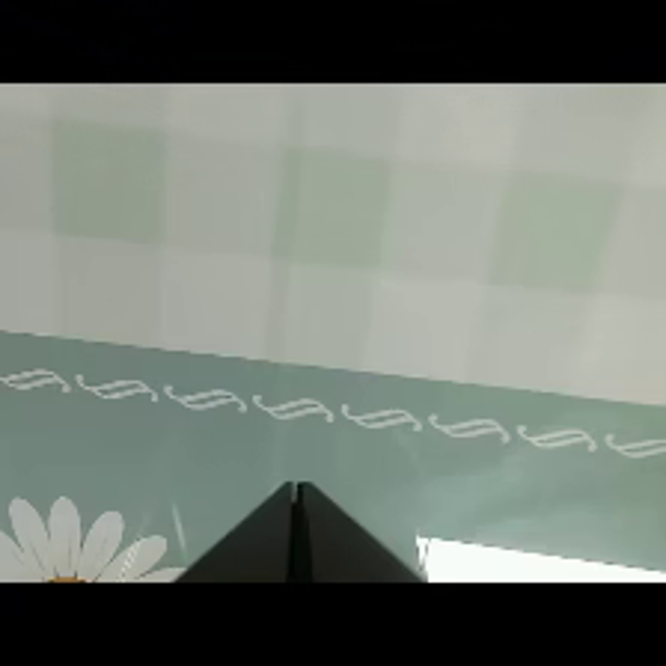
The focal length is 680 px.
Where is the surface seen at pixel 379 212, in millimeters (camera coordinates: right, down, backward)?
(34, -59, -257)

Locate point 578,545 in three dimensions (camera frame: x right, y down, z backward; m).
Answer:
(0.130, 0.079, -0.306)

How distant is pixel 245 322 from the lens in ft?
0.90

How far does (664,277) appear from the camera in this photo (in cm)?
26.0

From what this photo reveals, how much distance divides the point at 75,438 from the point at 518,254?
0.20m

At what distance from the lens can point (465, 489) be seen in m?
0.30

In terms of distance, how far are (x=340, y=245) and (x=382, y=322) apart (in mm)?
36

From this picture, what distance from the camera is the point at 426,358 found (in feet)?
0.91

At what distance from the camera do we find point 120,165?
255 mm

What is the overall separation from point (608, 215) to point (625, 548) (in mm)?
151

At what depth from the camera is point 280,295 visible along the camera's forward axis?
0.27 meters

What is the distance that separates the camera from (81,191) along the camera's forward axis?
26.0 cm

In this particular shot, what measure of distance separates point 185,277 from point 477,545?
17.6 cm

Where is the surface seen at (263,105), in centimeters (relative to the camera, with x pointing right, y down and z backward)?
(-0.9, -9.5, -24.5)

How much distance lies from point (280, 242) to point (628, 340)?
143 millimetres

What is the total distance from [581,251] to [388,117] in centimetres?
8.9

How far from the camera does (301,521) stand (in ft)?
0.56

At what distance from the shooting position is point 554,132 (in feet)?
0.80
